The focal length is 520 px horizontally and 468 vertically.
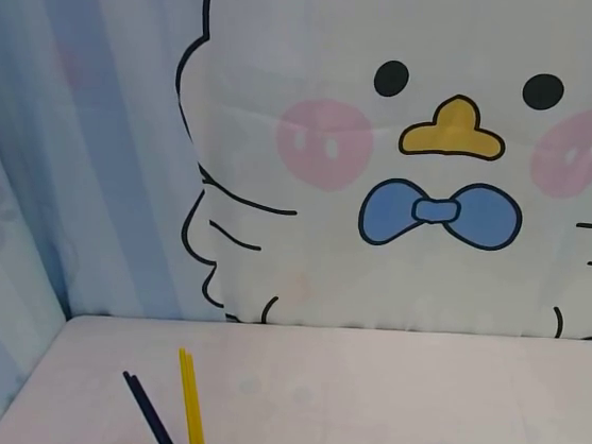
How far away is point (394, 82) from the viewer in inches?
22.21

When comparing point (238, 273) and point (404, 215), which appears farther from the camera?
point (238, 273)

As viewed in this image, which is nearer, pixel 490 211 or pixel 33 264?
pixel 490 211

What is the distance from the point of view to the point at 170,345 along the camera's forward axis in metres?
0.74

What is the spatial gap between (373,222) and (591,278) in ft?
1.08

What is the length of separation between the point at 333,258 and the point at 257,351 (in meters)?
0.18

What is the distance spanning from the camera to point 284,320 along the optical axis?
0.78 metres

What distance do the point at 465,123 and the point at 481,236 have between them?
16.2cm

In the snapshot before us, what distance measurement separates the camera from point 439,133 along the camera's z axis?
613mm

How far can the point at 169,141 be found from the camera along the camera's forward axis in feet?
1.98

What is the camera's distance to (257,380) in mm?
682

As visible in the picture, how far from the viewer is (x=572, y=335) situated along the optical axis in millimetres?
735

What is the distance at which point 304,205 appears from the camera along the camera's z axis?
0.66 meters

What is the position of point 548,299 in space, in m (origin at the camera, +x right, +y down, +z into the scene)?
(0.368, 0.124, 0.711)

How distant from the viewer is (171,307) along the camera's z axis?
774 mm

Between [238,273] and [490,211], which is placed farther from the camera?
[238,273]

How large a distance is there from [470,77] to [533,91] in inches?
2.73

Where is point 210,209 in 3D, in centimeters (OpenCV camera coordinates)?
(-11.1, -1.7, 69.6)

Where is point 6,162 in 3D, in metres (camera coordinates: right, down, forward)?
(-0.360, -0.079, 0.700)

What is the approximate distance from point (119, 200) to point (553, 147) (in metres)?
0.51

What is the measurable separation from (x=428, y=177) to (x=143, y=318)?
480mm
